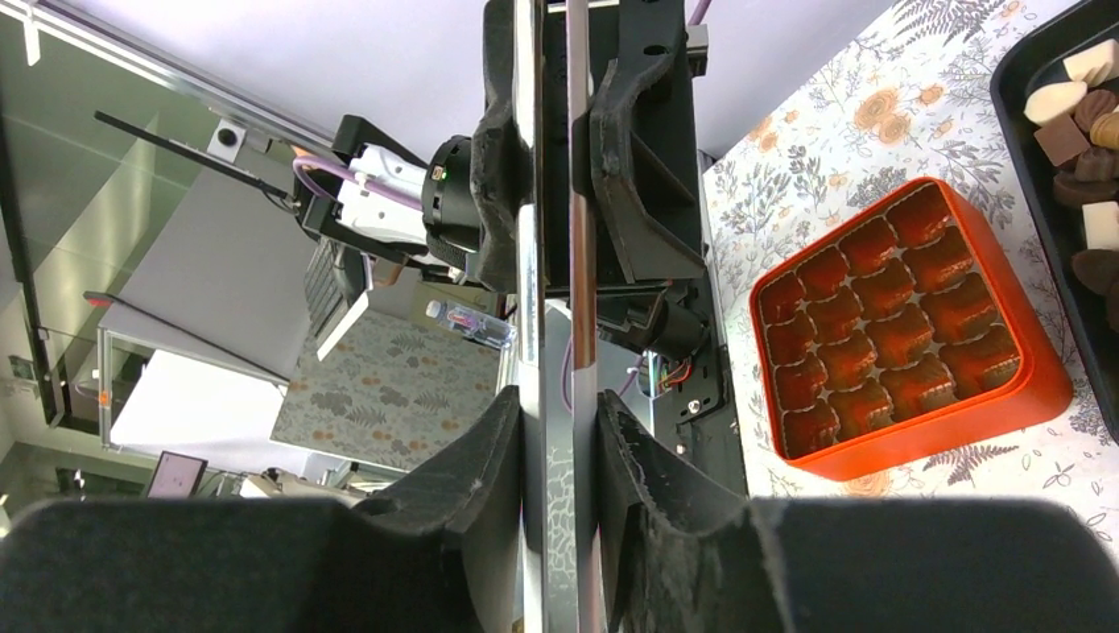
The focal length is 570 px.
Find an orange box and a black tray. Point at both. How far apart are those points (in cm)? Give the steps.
Orange box: pixel (1004, 392), depth ≈ 33.0 cm
Black tray: pixel (1031, 69), depth ≈ 43.5 cm
Offset in the image plane ≈ 25.8 cm
Depth offset = 43.5 - 33.0 = 10.5 cm
Distance = sqrt(offset in the image plane^2 + depth offset^2) = sqrt(25.8^2 + 10.5^2) = 27.9 cm
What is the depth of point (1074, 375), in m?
0.350
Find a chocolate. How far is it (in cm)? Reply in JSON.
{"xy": [1062, 141], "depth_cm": 38.7}
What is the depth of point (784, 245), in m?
0.604
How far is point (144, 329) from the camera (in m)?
2.042
